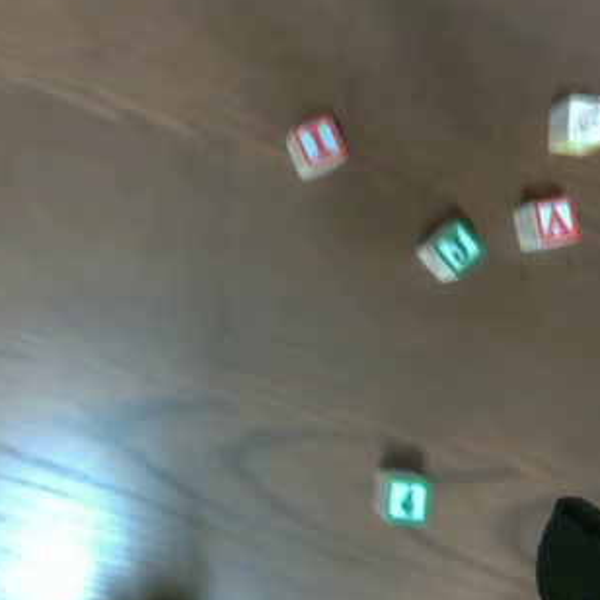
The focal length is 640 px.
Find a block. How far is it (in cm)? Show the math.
Pixel: (579, 115)
Endpoints: (579, 94), (579, 154)
Apparent size = 154 - 94 = 60 px
Actual size ≈ 4.3 cm
Depth = focal length × actual size / apparent size = 640 × 4.3 / 60 = 45.9 cm
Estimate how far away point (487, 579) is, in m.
0.459
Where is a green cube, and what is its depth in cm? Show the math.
Pixel: (402, 491)
Endpoints: (374, 496), (428, 501)
Apparent size = √((428 - 374)² + (501 - 496)²) = 54 px
Actual size ≈ 3.6 cm
Depth = focal length × actual size / apparent size = 640 × 3.6 / 54 = 42.7 cm
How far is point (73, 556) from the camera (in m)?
0.440
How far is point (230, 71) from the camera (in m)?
0.470
